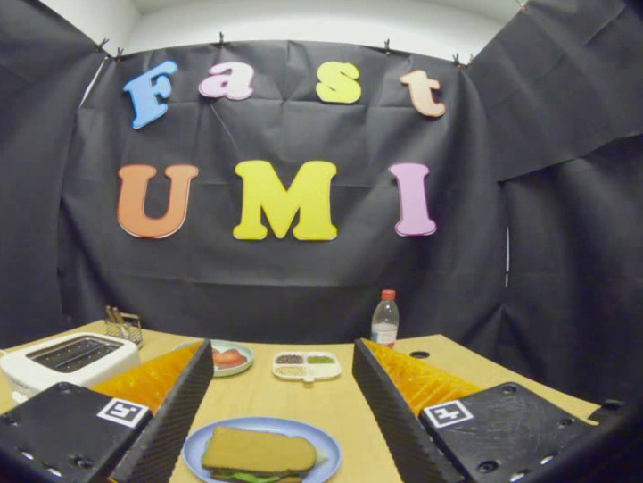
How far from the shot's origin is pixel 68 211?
2.432 feet

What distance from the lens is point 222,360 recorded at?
1.999ft

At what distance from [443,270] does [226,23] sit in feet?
5.515

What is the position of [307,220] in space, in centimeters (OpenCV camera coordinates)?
(-4.8, -8.4, 98.3)

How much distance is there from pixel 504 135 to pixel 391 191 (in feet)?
2.005

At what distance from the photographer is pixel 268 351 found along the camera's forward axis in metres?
0.749

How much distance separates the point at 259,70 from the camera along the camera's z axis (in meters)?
0.982

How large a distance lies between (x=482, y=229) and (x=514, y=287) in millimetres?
322

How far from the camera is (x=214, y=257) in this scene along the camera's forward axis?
91.8 centimetres

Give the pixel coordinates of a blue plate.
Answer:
(321, 470)

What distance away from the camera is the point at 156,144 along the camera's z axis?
90.8cm

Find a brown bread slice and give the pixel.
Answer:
(259,451)

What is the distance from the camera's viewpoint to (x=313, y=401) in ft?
1.540

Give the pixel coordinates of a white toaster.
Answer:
(70, 362)

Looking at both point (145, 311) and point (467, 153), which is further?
point (467, 153)

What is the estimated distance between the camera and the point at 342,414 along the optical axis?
41.5cm

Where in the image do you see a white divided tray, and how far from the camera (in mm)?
(306,365), 630 mm

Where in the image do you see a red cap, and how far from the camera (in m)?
(389, 295), 0.641 m

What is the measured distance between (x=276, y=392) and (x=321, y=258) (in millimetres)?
559

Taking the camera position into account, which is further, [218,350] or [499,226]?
[499,226]

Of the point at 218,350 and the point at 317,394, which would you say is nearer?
the point at 317,394

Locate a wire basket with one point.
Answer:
[123,327]

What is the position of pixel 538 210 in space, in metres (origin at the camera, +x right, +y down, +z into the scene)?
(0.825, -0.106, 0.844)
